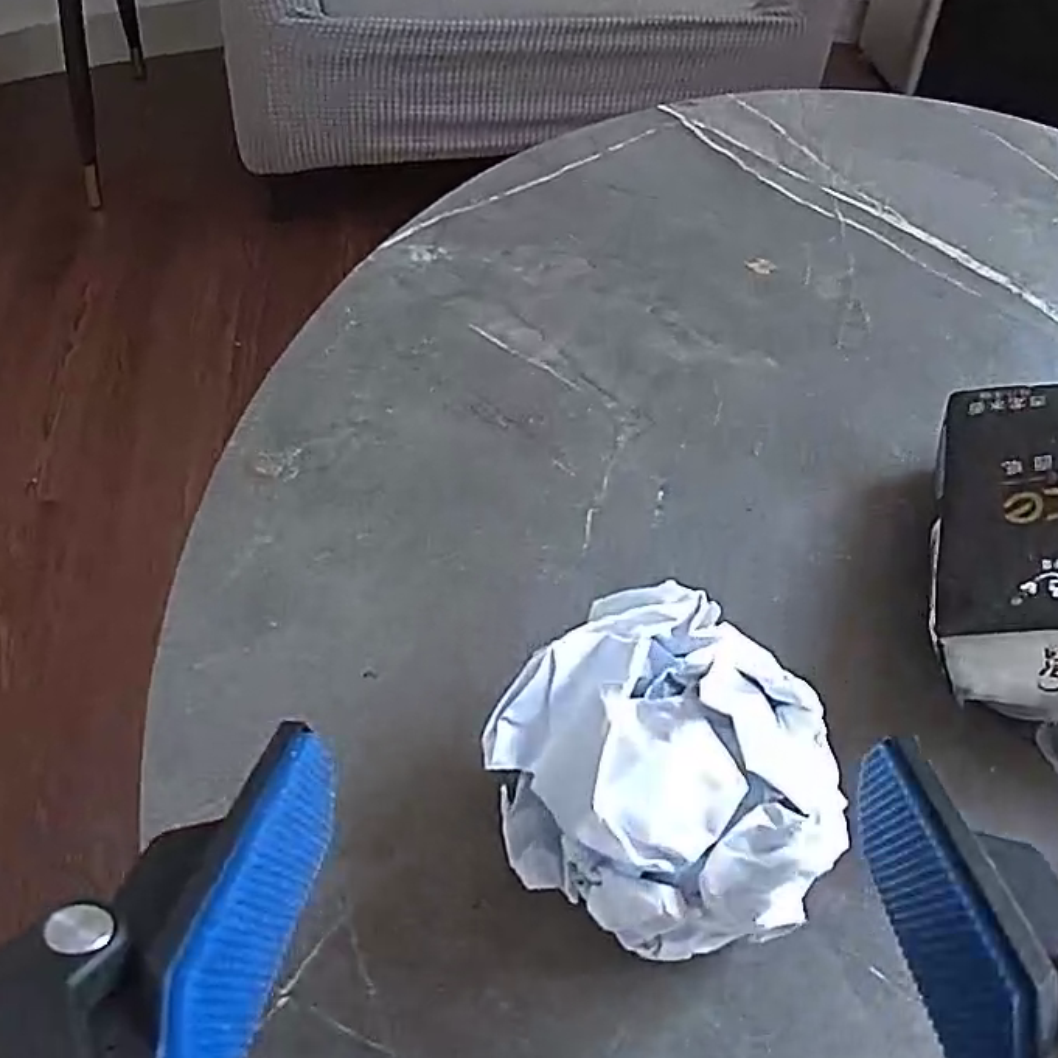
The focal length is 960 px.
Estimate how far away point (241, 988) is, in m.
0.08
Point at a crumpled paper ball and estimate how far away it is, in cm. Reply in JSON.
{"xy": [668, 766], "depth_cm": 12.2}
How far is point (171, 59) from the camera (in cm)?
137.6
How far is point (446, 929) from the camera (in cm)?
13.9
